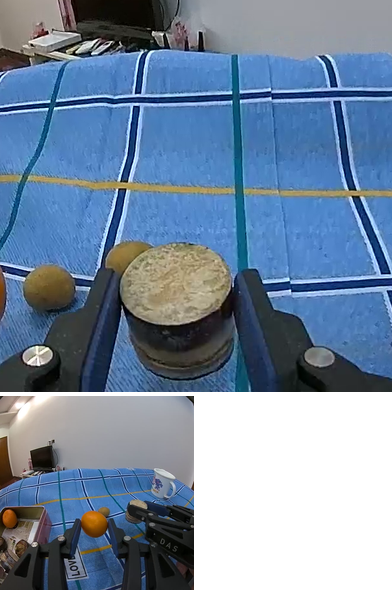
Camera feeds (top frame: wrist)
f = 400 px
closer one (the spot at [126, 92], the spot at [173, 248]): The spot at [173, 248]
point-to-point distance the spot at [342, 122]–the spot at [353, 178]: 4.2 centimeters
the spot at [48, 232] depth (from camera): 24.4 centimeters
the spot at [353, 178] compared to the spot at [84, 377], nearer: The spot at [84, 377]
